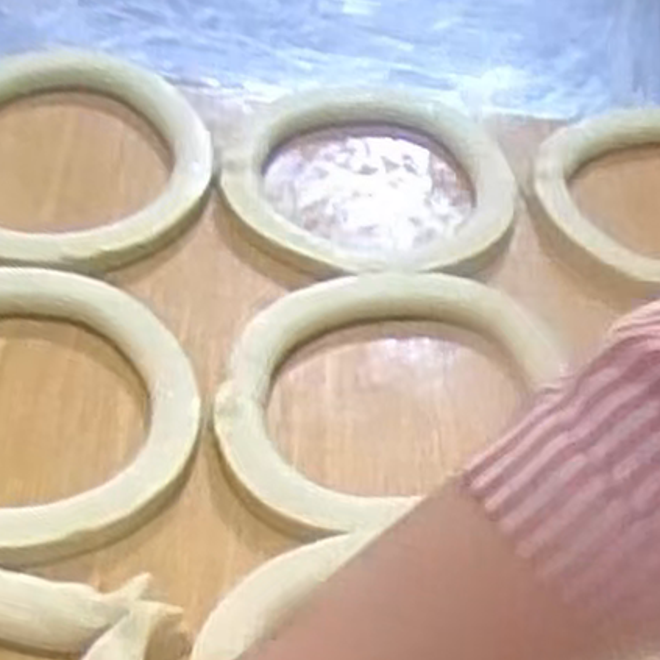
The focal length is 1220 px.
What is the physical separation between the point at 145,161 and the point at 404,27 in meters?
0.284

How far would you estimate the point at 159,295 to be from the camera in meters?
0.637

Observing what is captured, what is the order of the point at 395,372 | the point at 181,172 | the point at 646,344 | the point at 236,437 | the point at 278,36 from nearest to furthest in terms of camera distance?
the point at 646,344, the point at 236,437, the point at 395,372, the point at 181,172, the point at 278,36

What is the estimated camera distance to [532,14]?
0.934 m

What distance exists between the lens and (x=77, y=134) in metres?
0.727

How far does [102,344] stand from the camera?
2.003 feet

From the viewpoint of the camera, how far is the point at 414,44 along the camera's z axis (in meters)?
0.891

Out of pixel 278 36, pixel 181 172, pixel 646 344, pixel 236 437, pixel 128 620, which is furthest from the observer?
pixel 278 36

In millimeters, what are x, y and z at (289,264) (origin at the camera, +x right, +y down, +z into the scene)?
(-21, -35, 663)

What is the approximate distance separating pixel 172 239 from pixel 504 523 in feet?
1.224

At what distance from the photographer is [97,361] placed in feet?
1.979

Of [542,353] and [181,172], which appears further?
[181,172]

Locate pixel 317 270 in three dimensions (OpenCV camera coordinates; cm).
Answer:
(-0.6, -3.2, 66.3)

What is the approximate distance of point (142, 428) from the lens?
1.906 ft

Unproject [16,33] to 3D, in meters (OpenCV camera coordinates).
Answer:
(-0.220, -0.209, 0.885)

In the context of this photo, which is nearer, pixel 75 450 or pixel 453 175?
pixel 75 450

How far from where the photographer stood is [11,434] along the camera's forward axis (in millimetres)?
578

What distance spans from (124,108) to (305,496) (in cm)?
30.8

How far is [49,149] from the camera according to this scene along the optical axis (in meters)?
0.720

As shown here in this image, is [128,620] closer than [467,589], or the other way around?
[467,589]

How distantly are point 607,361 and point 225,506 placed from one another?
0.261m

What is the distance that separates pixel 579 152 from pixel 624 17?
0.219 m

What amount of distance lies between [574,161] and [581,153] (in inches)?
0.67
